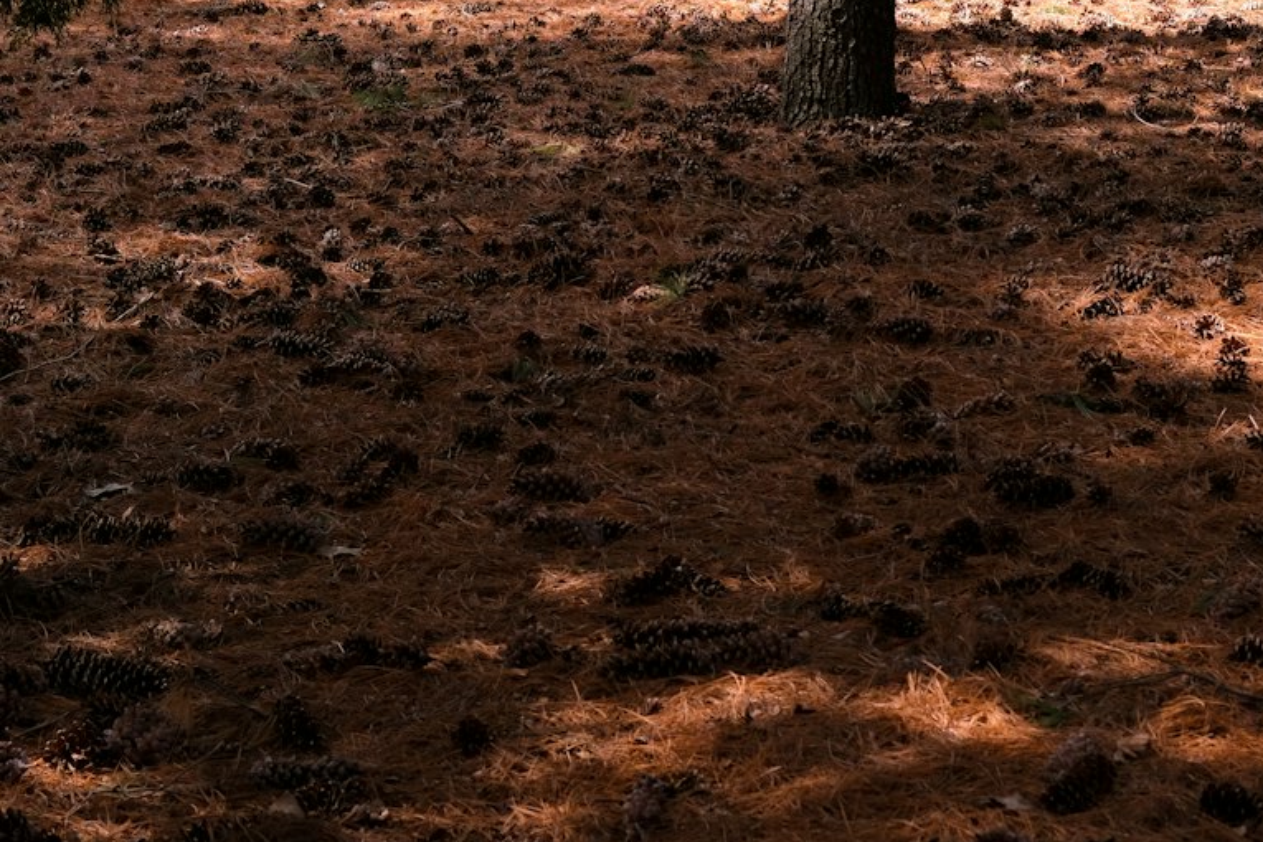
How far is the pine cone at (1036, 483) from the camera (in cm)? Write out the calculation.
Endpoints: (986, 481), (1074, 487)
Real span ~ 19.3 cm
Span in pixels = sqrt((1074 - 986)**2 + (487 - 481)**2) = 88 px
Focal length ~ 1980 px
Distance from the camera = focal length * real span / span in pixels = 1980 * 19.3 / 88 = 434.2 cm
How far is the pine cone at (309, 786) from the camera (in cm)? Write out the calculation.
Endpoints: (251, 776), (366, 787)
Real span ~ 18.6 cm
Span in pixels = sqrt((366 - 251)**2 + (787 - 776)**2) = 116 px
Distance from the camera = focal length * real span / span in pixels = 1980 * 18.6 / 116 = 317.5 cm
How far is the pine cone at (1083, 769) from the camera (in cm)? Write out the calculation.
Endpoints: (1080, 734), (1079, 813)
Real span ~ 12.6 cm
Span in pixels = sqrt((1080 - 1079)**2 + (813 - 734)**2) = 79 px
Distance from the camera = focal length * real span / span in pixels = 1980 * 12.6 / 79 = 315.8 cm
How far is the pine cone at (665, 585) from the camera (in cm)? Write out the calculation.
Endpoints: (606, 600), (719, 581)
Real span ~ 22.9 cm
Span in pixels = sqrt((719 - 606)**2 + (600 - 581)**2) = 115 px
Distance from the camera = focal length * real span / span in pixels = 1980 * 22.9 / 115 = 394.3 cm
